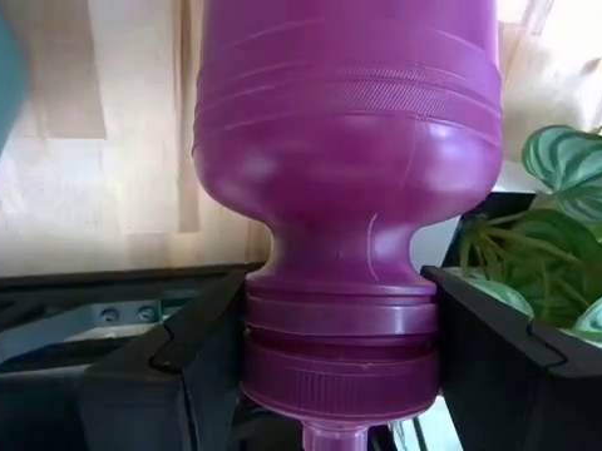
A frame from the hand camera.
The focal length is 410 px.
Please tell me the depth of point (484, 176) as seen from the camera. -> 8.6 centimeters.
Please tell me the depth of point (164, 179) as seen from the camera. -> 22.6 centimeters.
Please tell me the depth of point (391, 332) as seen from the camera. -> 7.9 centimeters.
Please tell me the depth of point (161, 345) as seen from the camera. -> 6.7 centimeters.
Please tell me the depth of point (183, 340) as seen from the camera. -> 6.9 centimeters.
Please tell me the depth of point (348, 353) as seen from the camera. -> 7.9 centimeters.
